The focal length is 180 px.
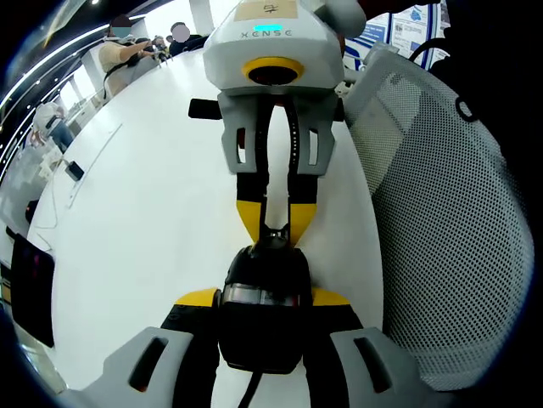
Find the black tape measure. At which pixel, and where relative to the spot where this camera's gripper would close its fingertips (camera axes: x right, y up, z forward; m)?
(264, 326), offset (-0.005, 0.005, -0.048)

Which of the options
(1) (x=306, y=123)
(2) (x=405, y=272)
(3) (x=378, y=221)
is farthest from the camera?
(3) (x=378, y=221)

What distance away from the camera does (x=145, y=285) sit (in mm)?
156

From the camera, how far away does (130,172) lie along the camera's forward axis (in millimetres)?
252

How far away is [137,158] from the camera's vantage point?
269mm

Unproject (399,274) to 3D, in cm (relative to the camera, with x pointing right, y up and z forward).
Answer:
(14.9, -7.7, 15.3)

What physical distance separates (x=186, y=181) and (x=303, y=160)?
0.547ft

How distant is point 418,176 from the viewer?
0.507ft

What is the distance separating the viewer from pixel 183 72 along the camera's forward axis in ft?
1.863

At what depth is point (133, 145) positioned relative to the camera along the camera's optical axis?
0.970 feet

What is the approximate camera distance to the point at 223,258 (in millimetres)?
171

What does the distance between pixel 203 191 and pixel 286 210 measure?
0.344 ft

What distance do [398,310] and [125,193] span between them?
1.337 feet

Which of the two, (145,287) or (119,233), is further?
(119,233)

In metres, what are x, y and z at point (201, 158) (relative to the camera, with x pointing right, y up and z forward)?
(-0.097, 0.071, 0.245)

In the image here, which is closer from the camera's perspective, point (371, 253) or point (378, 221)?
point (371, 253)

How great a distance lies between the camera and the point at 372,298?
0.140 meters

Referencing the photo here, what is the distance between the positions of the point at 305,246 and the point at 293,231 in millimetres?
29
